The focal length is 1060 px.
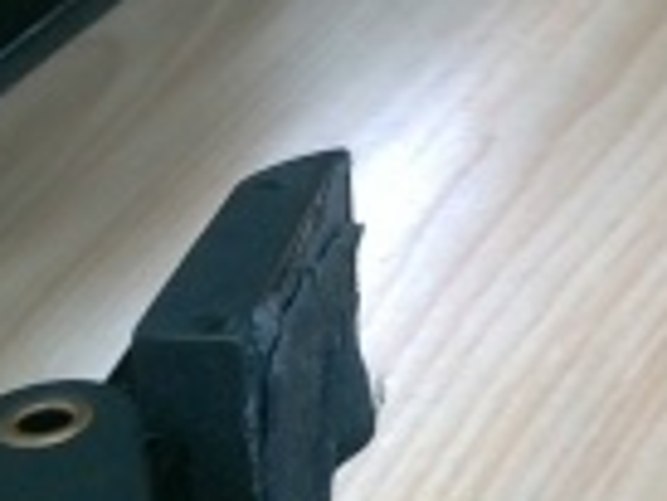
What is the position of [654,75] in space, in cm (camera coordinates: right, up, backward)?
(9.9, 5.4, -31.3)

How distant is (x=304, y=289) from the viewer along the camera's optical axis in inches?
3.37

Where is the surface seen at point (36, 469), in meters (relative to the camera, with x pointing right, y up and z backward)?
(-0.018, -0.013, -0.069)

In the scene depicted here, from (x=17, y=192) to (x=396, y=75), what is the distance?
4.09 inches

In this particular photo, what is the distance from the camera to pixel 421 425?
0.829 feet

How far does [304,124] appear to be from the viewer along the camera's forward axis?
0.942ft

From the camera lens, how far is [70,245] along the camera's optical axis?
26.1cm

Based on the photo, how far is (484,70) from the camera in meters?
0.30

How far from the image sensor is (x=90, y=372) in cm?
24.8

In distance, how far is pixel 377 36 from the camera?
0.999ft

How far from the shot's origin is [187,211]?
27.0 cm

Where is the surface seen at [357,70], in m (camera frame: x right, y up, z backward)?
(0.008, 0.051, -0.298)

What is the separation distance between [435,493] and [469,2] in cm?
15.0

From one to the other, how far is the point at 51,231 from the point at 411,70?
10.6cm

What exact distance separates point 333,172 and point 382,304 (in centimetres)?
16.7

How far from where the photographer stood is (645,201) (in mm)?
292
